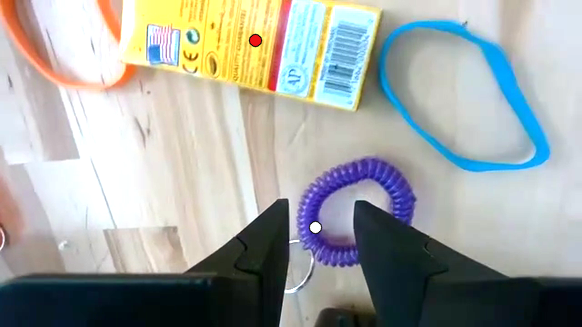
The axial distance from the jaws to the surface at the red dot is 0.8in.
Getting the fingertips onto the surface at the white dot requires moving 0.0in left, 0.6in down and 0.8in forward.
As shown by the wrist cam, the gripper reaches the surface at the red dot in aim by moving up.
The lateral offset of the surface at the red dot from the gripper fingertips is 0.9in left.
